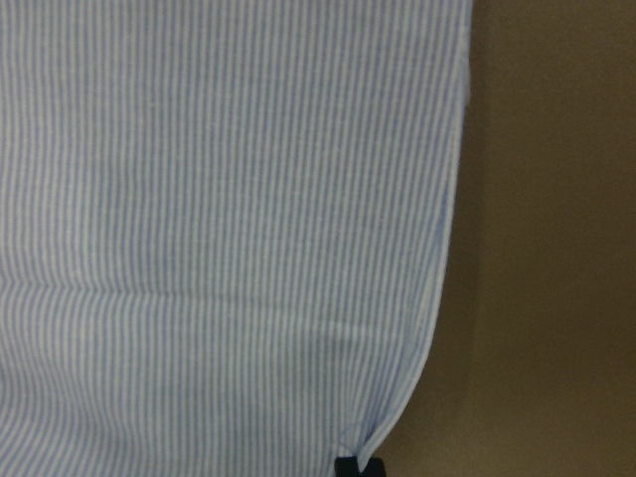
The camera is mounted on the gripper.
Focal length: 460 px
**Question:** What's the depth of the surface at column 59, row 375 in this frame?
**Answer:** It's roughly 15.8 cm from the lens.

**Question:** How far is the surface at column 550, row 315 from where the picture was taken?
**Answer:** 15.0 cm from the camera.

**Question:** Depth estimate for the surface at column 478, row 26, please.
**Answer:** I'd estimate 13.4 cm.

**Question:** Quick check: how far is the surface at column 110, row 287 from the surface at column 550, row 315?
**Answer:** They're about 14.5 cm apart.

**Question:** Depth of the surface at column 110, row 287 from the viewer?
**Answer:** The camera is 15.3 cm from the surface at column 110, row 287.

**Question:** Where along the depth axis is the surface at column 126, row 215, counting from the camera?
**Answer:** Close to 14.7 cm.

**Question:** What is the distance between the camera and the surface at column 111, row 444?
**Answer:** Approximately 16.4 cm.

